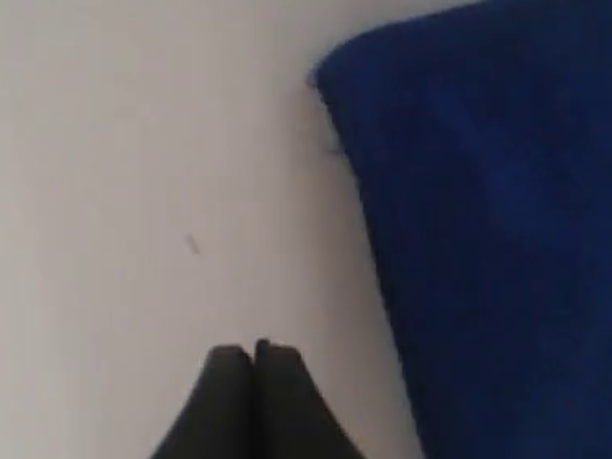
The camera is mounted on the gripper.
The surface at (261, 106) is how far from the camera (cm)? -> 22.3 cm
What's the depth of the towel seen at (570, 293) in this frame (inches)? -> 9.0 in
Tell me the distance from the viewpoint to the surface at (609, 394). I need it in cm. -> 23.0 cm
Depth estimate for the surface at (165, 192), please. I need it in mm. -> 217 mm
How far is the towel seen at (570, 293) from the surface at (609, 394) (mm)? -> 29 mm
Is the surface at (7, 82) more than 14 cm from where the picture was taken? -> yes
